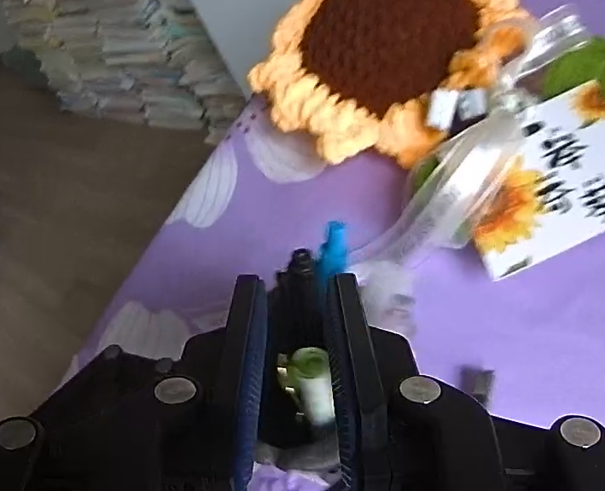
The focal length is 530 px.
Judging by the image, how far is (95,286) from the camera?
1.113m

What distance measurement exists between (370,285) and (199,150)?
45.82 inches

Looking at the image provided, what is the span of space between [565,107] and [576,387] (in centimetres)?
15.4

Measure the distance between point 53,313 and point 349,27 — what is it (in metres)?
1.046

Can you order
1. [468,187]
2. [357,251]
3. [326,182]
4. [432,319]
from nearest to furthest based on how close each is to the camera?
[468,187] → [432,319] → [357,251] → [326,182]

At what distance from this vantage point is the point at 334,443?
0.161m

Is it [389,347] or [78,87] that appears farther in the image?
[78,87]

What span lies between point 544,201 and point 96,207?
1.204m

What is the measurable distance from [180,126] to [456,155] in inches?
45.72

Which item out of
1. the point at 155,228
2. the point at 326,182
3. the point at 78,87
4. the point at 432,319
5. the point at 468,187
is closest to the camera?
the point at 468,187

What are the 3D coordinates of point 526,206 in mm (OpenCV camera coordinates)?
(115, -17, 254)

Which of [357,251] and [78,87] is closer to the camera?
[357,251]

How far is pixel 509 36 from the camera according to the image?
287 mm

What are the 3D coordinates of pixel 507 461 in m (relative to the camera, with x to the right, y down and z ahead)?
(0.030, 0.033, 0.070)

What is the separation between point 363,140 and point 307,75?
0.229 ft

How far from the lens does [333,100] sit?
33.3 cm

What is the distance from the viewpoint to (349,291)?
0.110 m

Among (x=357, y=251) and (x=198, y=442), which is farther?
(x=357, y=251)

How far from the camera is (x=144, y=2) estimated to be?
967mm

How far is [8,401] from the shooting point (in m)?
1.010

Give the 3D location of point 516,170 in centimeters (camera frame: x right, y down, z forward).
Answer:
(11.5, -3.7, 26.4)

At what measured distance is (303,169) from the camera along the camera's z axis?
0.367 m

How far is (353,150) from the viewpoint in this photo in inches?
12.43
